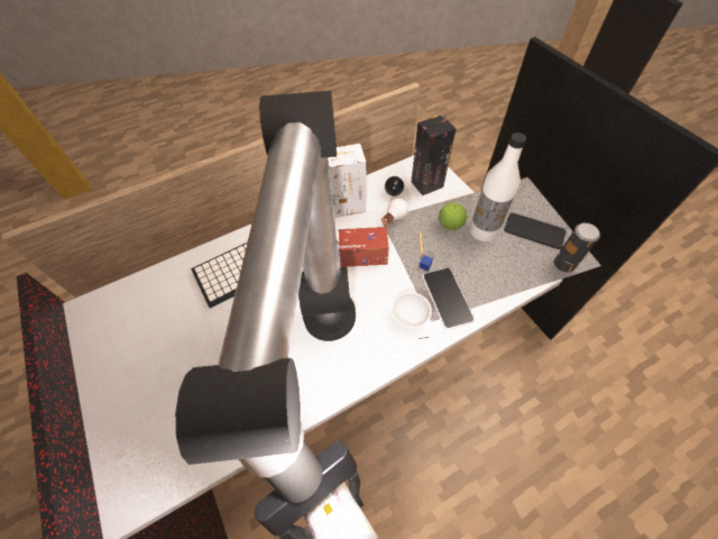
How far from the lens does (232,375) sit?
387 mm

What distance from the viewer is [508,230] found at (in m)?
1.053

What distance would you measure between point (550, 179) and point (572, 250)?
0.462 m

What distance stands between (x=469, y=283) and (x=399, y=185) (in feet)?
1.095

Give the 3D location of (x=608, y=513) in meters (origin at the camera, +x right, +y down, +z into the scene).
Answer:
(0.829, 0.811, 1.319)

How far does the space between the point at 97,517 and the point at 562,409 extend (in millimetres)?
1476

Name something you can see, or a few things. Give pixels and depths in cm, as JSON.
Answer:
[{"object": "bottle", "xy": [498, 192], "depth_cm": 89.9}, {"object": "box", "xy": [364, 246], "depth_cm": 95.5}, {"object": "bulb", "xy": [395, 211], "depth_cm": 105.1}, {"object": "bowl", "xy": [411, 310], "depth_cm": 93.5}]

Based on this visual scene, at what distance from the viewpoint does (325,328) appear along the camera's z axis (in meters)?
0.881

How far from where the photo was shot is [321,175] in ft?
2.040

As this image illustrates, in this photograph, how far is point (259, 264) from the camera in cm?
44.7

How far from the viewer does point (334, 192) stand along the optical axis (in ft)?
3.351

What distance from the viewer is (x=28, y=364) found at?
75.8 centimetres

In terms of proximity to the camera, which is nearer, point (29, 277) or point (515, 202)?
point (29, 277)

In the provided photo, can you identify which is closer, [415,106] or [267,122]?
[267,122]

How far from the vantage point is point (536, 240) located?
3.392ft

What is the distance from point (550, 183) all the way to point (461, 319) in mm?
673

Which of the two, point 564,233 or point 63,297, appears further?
point 63,297

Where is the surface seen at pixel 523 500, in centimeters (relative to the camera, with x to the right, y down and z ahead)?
(55.7, 78.2, 134.6)
